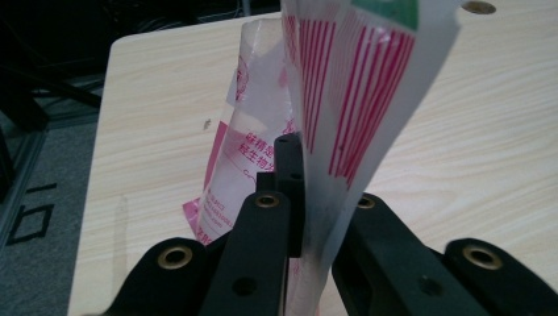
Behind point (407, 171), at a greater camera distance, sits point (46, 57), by 0.888 m.
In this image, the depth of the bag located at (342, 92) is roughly 0.057 m.
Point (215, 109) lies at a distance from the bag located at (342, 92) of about 0.265 m.
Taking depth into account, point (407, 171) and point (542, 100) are 0.195 m apart.
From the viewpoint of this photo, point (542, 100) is 0.306 m away.
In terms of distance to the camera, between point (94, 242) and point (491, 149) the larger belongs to point (491, 149).
